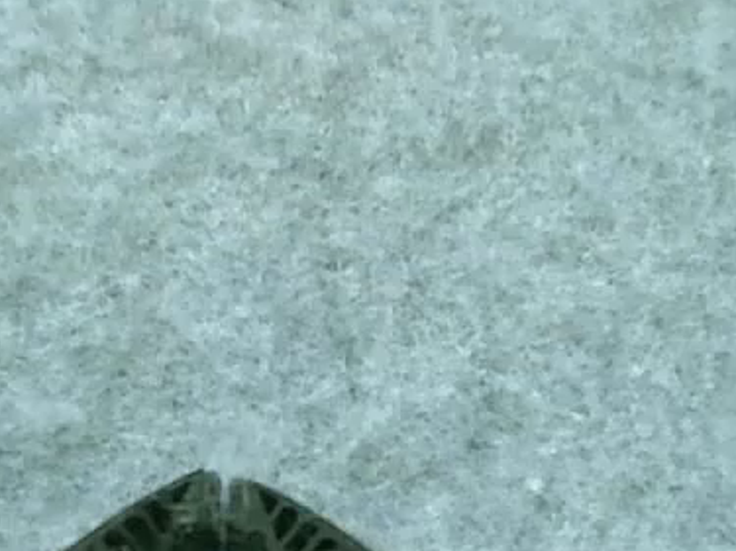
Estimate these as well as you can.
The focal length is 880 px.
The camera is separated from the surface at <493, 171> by 166 mm.
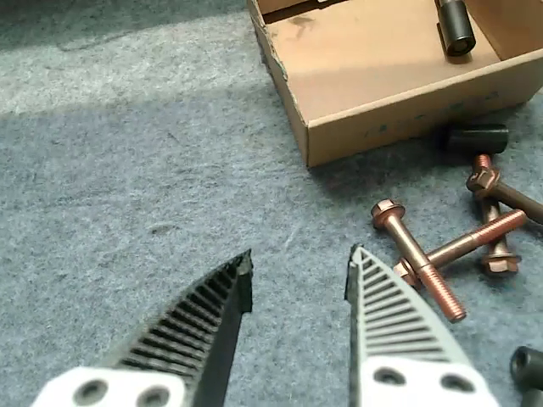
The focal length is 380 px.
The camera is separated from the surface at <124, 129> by 275 mm.
